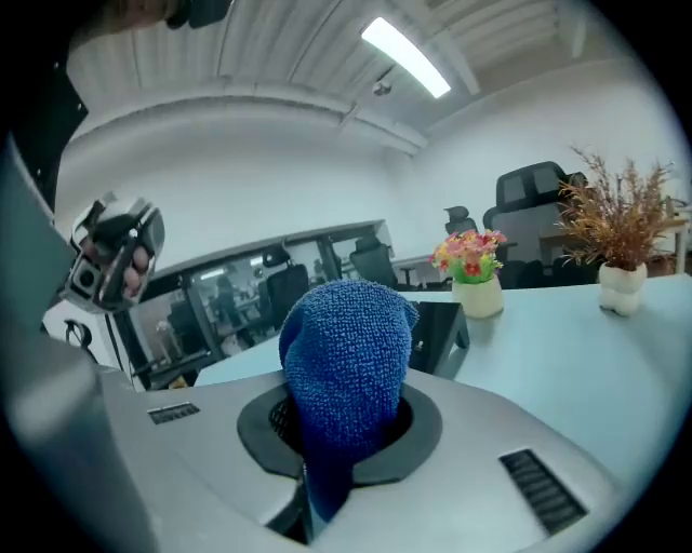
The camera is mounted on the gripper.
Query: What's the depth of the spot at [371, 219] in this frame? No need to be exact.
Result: Somewhere near 2.6 m.
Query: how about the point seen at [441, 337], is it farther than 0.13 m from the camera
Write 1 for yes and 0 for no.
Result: 1
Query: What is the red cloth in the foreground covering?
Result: The cloth in the foreground is blue, not red, and what is under it, if anything, can't be seen.
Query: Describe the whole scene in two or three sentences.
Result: A wide fisheye view shows an office with white walls, a long ceiling light and several dark office chairs. A blue cloth sits in the foreground, in front of a pale table holding two potted plants. At the left, a hand is holding a grey and black device.
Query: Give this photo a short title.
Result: Gripper camera view of an office
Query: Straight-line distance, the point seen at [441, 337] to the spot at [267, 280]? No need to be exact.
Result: They're about 1.4 m apart.
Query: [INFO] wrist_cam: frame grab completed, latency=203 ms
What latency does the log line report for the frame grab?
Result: The log line reports a latency of 203 ms.
